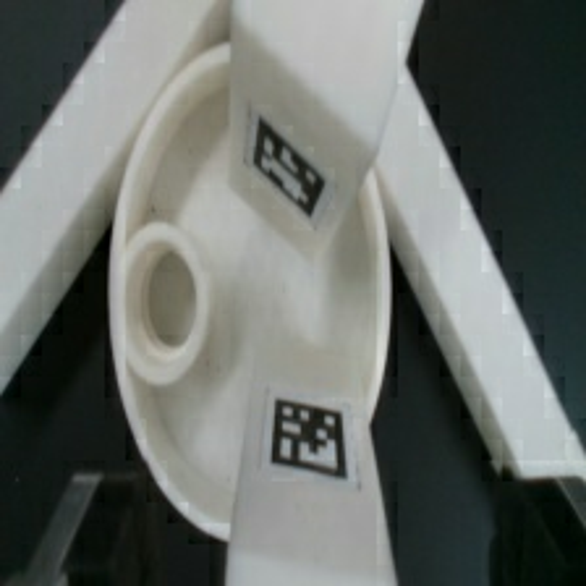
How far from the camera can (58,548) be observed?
68 mm

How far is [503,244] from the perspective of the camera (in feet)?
0.602

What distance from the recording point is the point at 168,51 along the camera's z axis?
0.146 metres

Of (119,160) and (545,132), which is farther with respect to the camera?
(545,132)

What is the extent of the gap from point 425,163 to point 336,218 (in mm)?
51

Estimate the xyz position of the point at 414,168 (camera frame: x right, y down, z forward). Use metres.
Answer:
(0.043, -0.025, 0.151)

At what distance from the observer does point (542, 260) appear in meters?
0.185

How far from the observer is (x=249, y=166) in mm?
128

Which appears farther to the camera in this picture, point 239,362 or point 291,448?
point 239,362

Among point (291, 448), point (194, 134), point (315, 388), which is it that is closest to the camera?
point (291, 448)

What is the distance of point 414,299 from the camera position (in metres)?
0.182

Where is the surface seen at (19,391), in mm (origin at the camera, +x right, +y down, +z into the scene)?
(-117, 24, 174)

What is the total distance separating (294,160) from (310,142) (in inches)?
0.43

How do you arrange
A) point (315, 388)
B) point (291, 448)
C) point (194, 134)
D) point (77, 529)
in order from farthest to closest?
point (194, 134), point (315, 388), point (291, 448), point (77, 529)

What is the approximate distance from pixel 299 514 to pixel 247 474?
1.5 cm

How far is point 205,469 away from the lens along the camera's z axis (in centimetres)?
16.8

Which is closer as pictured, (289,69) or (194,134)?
(289,69)

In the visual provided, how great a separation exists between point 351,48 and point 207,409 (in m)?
0.110

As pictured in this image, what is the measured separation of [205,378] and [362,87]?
0.106m

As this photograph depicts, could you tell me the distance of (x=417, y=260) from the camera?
0.513 feet

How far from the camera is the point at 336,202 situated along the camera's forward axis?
0.365 feet

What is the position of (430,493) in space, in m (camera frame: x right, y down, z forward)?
(0.059, 0.051, 0.184)
